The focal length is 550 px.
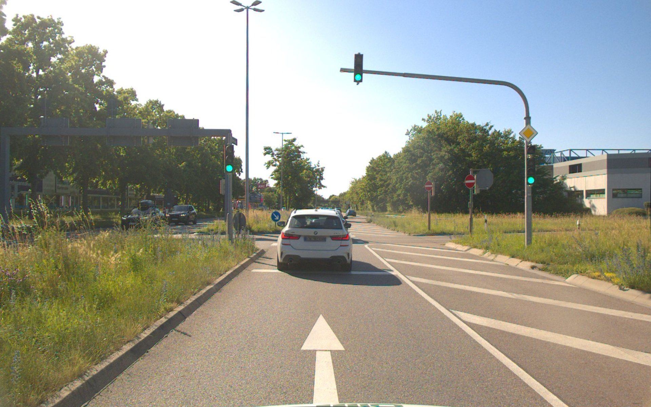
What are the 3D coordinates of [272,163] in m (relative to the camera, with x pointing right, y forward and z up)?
(-8.12, 75.87, 4.87)

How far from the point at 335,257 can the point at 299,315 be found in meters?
4.39

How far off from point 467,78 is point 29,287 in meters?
14.0

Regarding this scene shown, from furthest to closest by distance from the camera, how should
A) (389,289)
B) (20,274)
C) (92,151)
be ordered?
(92,151), (389,289), (20,274)

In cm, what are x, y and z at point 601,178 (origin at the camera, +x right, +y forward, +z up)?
(3602, 7294, 276)

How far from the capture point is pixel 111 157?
5402 centimetres

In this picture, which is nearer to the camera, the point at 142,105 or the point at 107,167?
the point at 107,167

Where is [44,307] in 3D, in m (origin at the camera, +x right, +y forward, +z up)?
(-3.10, 5.95, -1.11)

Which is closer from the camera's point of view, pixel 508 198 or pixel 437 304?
pixel 437 304

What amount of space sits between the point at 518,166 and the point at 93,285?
224 feet

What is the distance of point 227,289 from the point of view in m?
9.91

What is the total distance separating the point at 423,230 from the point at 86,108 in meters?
30.9

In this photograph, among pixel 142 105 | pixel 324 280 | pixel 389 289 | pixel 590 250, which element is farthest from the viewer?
pixel 142 105

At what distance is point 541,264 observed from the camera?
1490 centimetres

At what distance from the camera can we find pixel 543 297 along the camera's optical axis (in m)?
9.88

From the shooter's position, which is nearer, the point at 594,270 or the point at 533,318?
the point at 533,318

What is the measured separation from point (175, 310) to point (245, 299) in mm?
1699

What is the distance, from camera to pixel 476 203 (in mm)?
74779

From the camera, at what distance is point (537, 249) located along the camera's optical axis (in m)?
16.3

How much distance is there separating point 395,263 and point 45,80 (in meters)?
40.2

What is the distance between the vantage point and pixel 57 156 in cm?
4280

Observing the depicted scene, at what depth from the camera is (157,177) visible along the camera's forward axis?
65105 mm

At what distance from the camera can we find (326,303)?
872 cm
